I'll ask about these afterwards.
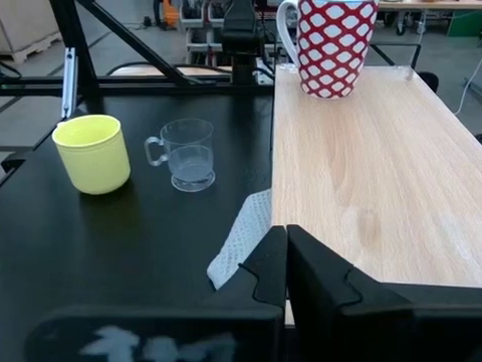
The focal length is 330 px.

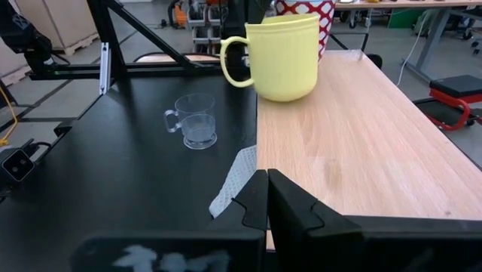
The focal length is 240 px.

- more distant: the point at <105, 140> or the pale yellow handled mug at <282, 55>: The point at <105, 140>
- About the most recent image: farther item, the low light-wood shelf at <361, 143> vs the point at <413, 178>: The low light-wood shelf at <361, 143>
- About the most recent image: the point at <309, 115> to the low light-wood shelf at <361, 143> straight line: 68 mm
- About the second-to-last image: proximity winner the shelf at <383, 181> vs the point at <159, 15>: The shelf at <383, 181>
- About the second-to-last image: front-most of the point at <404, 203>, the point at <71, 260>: The point at <404, 203>
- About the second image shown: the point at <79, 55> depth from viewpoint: 3488 mm
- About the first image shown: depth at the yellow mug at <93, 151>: 429 mm
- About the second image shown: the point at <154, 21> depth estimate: 4362 mm
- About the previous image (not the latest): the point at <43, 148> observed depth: 583 mm
